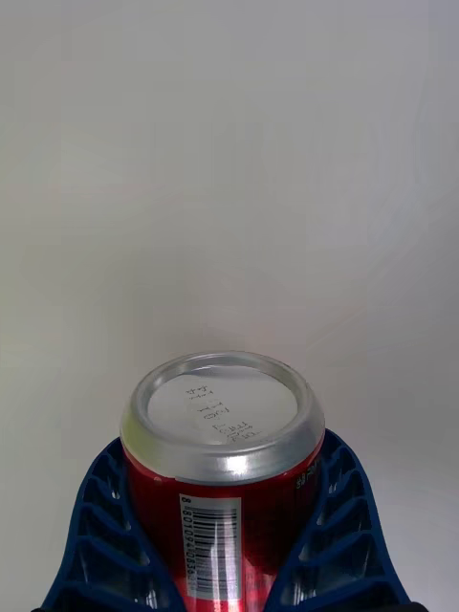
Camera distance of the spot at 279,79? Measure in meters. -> 0.175m
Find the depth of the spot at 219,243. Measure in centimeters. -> 18.9cm
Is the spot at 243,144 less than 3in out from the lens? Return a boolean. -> False
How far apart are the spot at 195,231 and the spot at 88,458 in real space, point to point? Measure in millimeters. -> 143mm
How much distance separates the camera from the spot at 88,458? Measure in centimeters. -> 21.6cm
